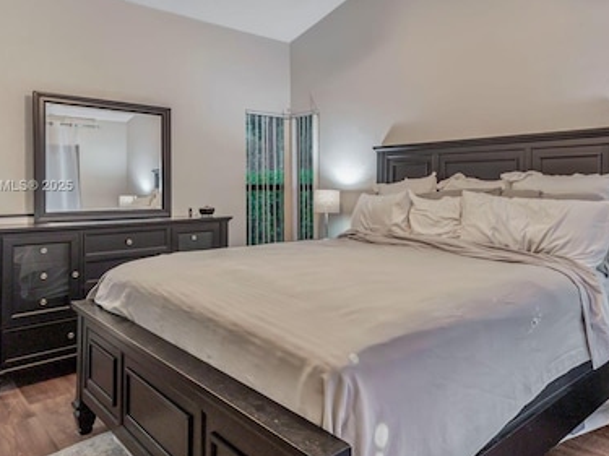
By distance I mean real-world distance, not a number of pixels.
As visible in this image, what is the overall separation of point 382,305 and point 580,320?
1.08m

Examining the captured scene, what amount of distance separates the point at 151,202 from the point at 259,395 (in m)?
3.16

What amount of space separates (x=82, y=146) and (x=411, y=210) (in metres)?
2.59

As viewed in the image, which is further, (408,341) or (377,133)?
(377,133)

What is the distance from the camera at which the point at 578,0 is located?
267 centimetres

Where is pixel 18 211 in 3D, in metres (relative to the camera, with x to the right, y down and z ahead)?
(-1.99, -0.14, 3.77)

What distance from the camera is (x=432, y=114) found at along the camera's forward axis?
370 cm

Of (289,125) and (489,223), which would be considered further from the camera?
(289,125)

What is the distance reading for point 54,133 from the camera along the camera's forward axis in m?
3.81

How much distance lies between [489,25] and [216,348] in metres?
2.95

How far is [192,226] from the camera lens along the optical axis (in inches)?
161

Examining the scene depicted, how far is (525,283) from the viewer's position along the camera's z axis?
6.16 ft

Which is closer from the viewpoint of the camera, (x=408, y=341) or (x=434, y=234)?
(x=408, y=341)

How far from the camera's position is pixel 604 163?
2569 mm

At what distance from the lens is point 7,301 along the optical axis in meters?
3.36

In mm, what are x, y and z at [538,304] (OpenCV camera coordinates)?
(956, 312, 1812)

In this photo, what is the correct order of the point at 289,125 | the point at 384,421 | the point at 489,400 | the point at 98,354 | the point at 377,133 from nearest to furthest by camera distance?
1. the point at 384,421
2. the point at 489,400
3. the point at 98,354
4. the point at 377,133
5. the point at 289,125

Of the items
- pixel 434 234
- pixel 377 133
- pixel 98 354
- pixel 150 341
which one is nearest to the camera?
pixel 150 341

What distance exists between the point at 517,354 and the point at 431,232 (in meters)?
1.43

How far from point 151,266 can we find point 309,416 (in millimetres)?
1433

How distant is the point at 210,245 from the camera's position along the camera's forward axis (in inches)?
166

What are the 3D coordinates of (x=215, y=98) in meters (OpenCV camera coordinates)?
(-0.83, -1.27, 4.65)

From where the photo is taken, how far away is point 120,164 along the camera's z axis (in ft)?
13.5
